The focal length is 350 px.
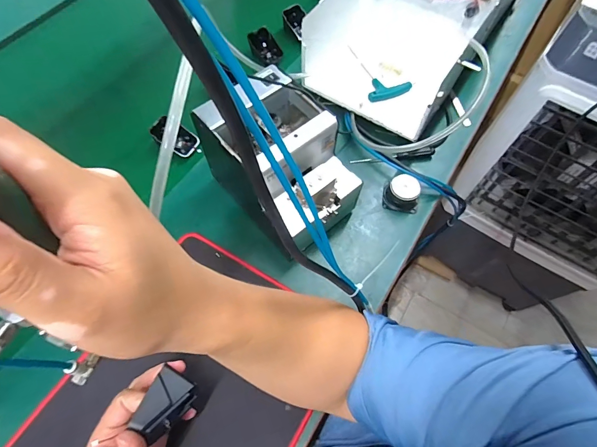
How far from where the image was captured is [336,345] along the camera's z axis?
305 mm

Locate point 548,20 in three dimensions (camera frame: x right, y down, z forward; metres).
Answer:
(0.598, -0.484, 0.840)

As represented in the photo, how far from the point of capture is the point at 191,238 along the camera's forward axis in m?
0.500

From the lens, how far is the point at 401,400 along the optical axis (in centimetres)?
28.3

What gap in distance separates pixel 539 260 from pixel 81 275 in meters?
0.983

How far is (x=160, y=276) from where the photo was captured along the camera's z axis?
0.552 feet

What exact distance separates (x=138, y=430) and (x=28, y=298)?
24.3 centimetres

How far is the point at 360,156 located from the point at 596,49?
1.181 feet

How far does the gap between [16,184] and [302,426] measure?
1.200 ft

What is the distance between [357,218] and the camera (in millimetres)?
515

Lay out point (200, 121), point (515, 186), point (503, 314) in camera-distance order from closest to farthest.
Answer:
point (200, 121) → point (515, 186) → point (503, 314)

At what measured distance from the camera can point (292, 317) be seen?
273 millimetres

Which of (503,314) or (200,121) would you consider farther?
(503,314)

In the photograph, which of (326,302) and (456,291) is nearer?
(326,302)

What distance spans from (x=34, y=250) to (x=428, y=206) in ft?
1.586

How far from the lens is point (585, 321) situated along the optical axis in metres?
1.141

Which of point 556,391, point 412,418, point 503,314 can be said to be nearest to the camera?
point 556,391

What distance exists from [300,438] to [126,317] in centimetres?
31.2

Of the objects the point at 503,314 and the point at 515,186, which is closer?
the point at 515,186

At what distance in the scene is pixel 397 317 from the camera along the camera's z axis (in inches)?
45.11

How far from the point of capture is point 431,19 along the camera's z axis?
0.564m

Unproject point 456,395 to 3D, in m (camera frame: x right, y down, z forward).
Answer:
(0.115, 0.125, 0.257)

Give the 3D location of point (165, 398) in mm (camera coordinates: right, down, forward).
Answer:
(-124, 164, 330)
